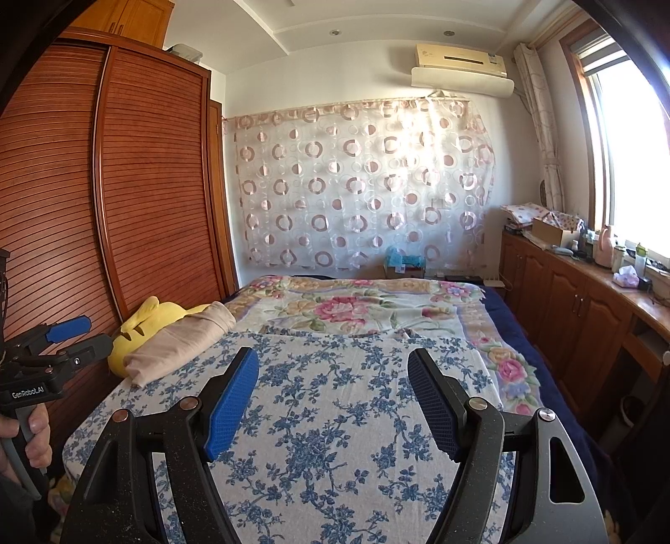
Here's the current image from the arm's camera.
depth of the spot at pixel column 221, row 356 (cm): 40.4
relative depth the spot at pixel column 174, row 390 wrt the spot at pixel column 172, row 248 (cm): -66.8
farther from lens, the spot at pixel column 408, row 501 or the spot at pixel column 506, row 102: spot at pixel column 506, row 102
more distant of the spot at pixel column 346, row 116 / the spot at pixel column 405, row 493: spot at pixel column 346, row 116
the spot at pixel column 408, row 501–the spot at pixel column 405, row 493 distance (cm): 0.9
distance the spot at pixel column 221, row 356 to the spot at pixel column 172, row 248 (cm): 83.5
